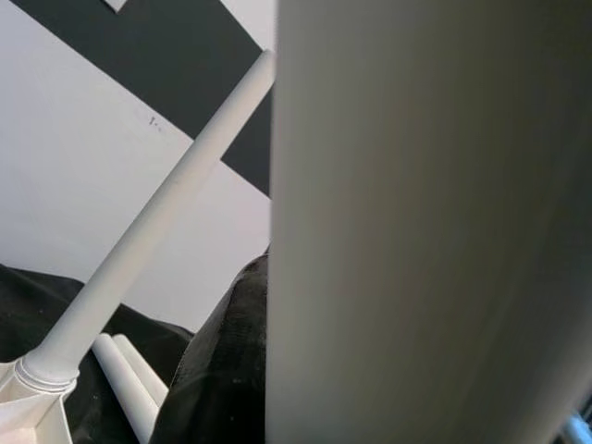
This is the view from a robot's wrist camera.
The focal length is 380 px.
**Question:** Seen from the camera, which is farther off, point (484,349) or point (70,77)?
**Answer:** point (70,77)

**Question:** What's the depth of point (346,46) in this frame in millimetres?
**Answer:** 41

**Question:** How far back from the lens is point (97,53) in millimetres?
**Answer:** 490

**Question:** Could you estimate how far point (99,188) is from the camera in millimetres?
**Answer:** 561

**Question:** Tell me the distance from the viewpoint to point (111,91). I need it in millimetres.
**Answer:** 523

**Question:** Could you check if point (328,125) is closer to the camera than 19 millimeters?
**Answer:** Nope

**Question:** Determine the distance from point (70,77) to point (484,349). I need it in millimetres.
**Answer:** 588

**Question:** Could you work out the distance between point (346,46) and point (99,188) in millimetres?
**Answer:** 606

